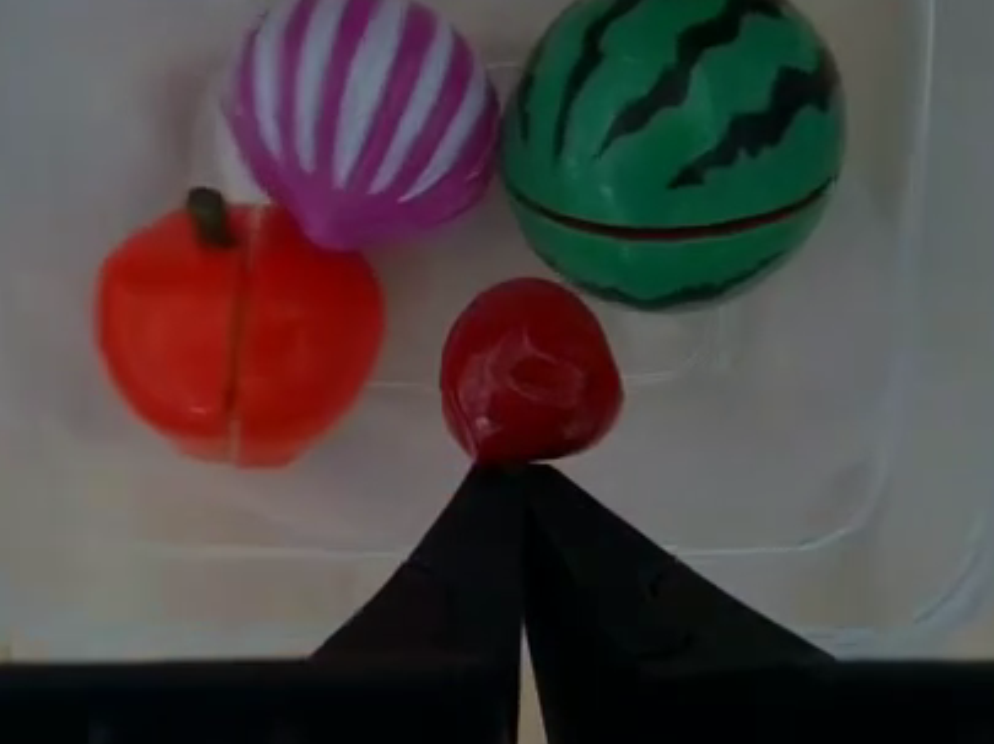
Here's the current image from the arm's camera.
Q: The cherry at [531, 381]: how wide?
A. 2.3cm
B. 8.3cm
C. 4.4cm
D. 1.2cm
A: A
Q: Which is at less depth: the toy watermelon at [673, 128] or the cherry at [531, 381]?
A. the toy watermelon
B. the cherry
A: B
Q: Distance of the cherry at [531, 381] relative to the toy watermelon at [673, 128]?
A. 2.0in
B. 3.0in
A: A
